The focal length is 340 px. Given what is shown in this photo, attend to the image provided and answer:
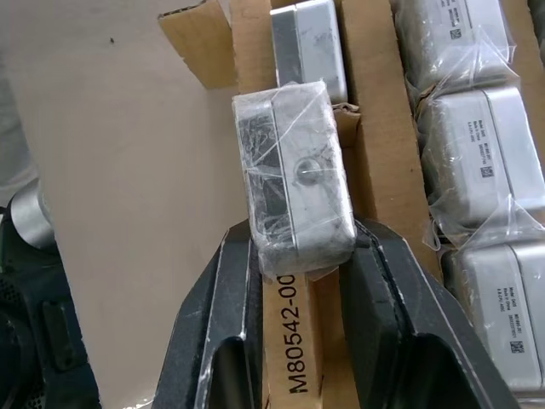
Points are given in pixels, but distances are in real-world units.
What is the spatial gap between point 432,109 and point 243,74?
6.6cm

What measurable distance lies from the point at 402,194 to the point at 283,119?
5.6cm

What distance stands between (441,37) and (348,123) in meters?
0.039

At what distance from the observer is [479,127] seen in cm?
10.2

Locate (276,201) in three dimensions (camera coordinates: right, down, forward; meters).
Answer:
(0.002, 0.000, 0.077)

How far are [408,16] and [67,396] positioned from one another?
0.323m

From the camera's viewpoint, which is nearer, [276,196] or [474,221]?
[276,196]

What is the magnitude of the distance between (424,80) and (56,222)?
18.1 cm

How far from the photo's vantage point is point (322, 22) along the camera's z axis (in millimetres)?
116

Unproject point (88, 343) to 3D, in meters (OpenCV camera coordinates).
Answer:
(-0.088, 0.069, 0.164)

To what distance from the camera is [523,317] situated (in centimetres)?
9.2

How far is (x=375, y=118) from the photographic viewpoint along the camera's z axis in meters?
0.120

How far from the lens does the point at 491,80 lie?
0.104 metres

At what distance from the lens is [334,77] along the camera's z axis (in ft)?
0.376

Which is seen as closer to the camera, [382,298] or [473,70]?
[382,298]

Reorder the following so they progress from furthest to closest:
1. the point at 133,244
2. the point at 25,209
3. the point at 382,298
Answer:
1. the point at 25,209
2. the point at 133,244
3. the point at 382,298

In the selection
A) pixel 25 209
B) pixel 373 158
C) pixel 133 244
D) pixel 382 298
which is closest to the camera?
pixel 382 298

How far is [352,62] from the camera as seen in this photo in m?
0.122

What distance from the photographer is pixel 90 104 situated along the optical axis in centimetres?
17.7

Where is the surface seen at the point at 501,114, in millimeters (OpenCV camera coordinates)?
(71, -27, 102)

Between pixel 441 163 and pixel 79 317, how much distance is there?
17.6 cm

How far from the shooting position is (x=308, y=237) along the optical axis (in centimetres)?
7.4
